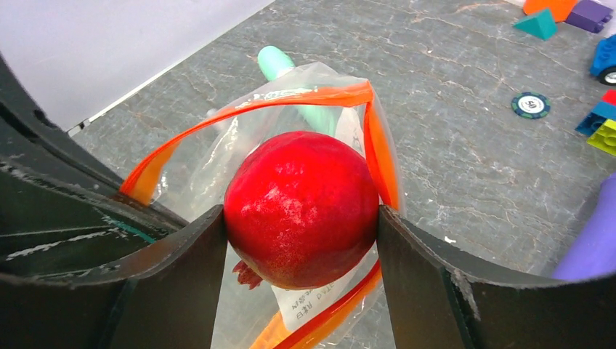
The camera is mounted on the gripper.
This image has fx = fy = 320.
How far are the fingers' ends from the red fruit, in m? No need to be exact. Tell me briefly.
It measures 0.03 metres.
